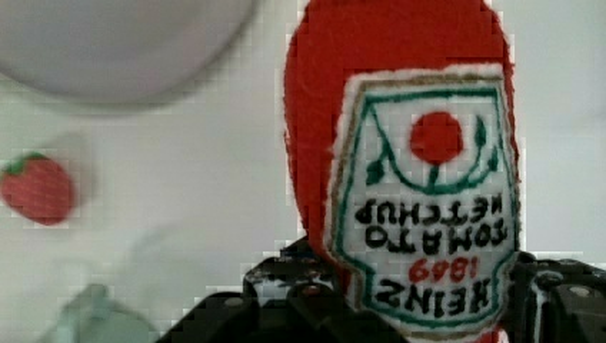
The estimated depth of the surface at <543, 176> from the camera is 0.321 meters.
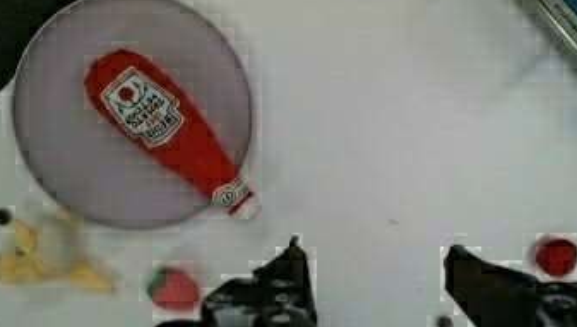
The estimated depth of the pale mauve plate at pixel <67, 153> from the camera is 0.552 meters.
